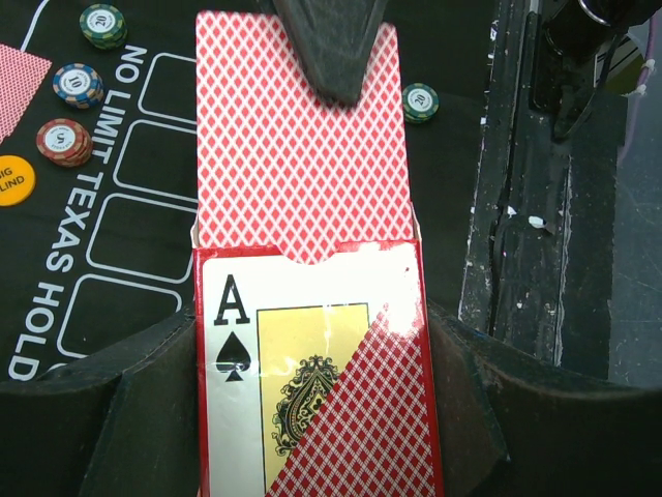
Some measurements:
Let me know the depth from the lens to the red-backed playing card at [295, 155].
4.7 in
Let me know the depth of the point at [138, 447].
3.1 in
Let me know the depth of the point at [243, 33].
4.8 in
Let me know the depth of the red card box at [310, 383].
4.2 in
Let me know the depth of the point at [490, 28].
18.4 in
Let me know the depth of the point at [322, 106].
4.8 in
